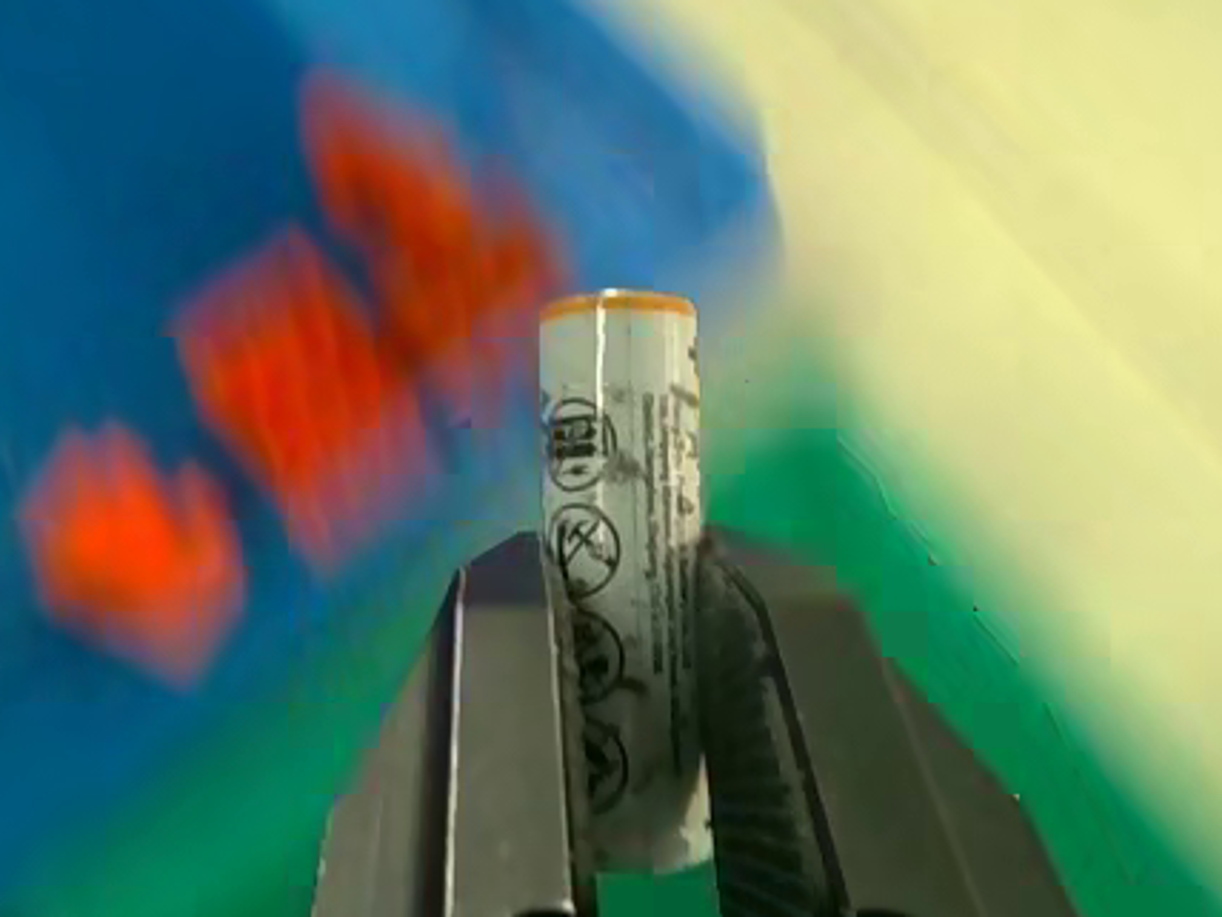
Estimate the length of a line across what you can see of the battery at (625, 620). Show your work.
Real span ≈ 4.8 cm
Edges: (618, 292), (631, 869)
Apparent span = √((631 − 618)² + (869 − 292)²) = 577 px
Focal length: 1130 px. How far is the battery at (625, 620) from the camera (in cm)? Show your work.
Distance = focal length × real span ÷ apparent span = 1130 × 4.8 ÷ 577 = 9.4 cm
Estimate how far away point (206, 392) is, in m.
0.20
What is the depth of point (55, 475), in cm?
19.3
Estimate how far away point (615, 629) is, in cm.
9.3
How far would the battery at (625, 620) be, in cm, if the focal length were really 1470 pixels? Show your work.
Distance = focal length × real span ÷ apparent span = 1470 × 4.8 ÷ 577 = 12.2 cm
